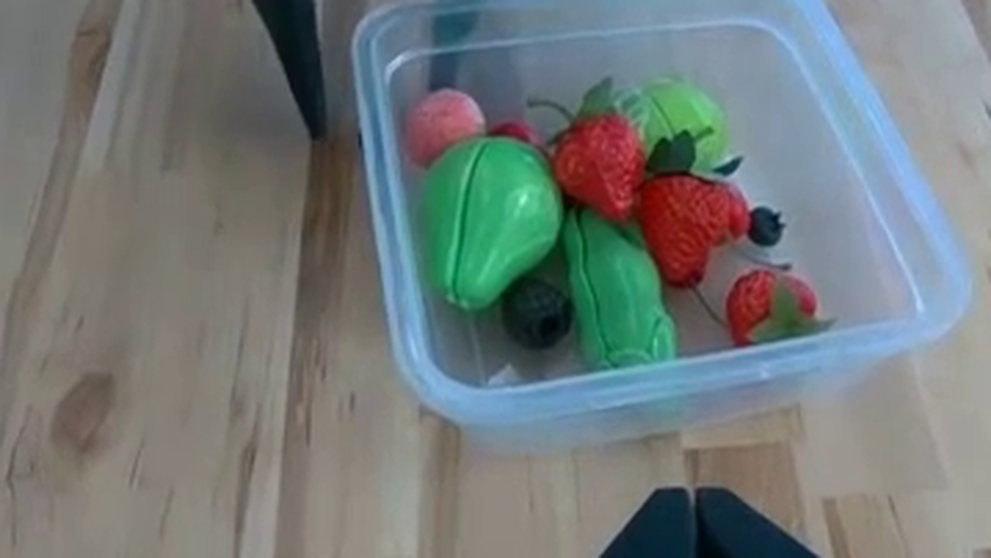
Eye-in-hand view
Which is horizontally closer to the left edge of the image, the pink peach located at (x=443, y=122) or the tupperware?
The pink peach
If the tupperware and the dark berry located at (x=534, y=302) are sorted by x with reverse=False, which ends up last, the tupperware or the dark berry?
The tupperware
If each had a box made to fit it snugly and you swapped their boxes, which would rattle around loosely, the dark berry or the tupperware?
The dark berry
